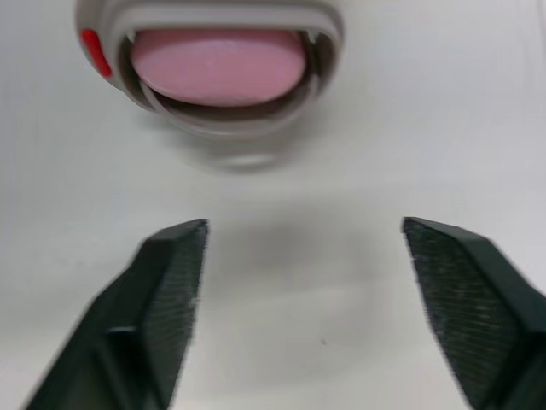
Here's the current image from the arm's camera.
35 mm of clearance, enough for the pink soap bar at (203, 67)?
yes
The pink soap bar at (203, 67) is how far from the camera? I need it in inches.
3.4
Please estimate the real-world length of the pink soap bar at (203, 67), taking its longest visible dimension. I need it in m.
0.046
